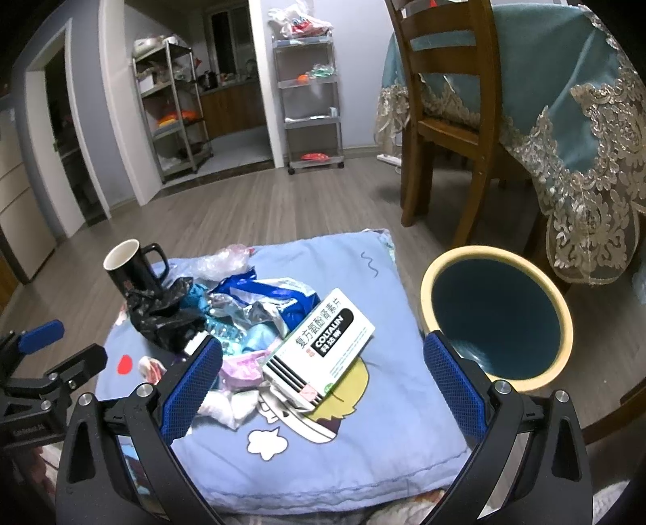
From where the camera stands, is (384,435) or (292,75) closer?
(384,435)

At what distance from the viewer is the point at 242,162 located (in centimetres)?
181.6

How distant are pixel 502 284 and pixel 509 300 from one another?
0.122 ft

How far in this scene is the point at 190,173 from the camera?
6.258 feet

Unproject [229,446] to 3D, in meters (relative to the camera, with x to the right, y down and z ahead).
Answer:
(-0.105, 0.200, 0.208)

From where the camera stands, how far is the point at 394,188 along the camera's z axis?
45.71 inches

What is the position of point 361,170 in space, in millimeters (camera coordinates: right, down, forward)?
(224, -576, 1393)

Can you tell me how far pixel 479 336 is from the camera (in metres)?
0.446

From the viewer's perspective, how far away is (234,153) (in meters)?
2.138

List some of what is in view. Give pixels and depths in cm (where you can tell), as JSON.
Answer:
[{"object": "black mug", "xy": [133, 267], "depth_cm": 32.5}, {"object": "teal lace-edged cloth", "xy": [565, 89]}, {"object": "green-and-white medicine box", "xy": [323, 347], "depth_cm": 26.0}]

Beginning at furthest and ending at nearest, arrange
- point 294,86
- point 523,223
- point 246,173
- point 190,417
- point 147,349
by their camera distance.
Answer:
1. point 246,173
2. point 294,86
3. point 523,223
4. point 147,349
5. point 190,417

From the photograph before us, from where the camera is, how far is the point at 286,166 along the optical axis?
156.6 cm

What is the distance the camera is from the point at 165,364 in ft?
0.944

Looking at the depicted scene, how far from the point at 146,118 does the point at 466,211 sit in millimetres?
2379

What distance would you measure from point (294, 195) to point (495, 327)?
104.8cm

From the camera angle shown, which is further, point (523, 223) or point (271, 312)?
point (523, 223)

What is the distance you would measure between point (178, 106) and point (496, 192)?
2.329 metres

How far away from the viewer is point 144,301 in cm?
30.4
